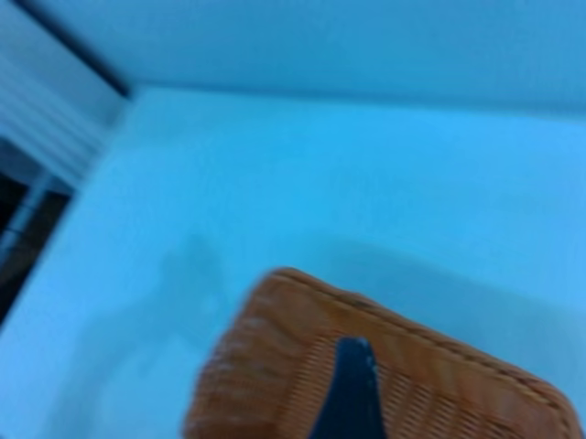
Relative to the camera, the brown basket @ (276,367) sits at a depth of 579 millimetres.
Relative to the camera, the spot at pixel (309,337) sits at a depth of 592 millimetres.
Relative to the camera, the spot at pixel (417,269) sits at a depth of 616 millimetres.
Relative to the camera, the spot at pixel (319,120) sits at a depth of 782 millimetres.
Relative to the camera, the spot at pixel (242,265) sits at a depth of 722 millimetres.
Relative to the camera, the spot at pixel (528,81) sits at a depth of 609 millimetres.
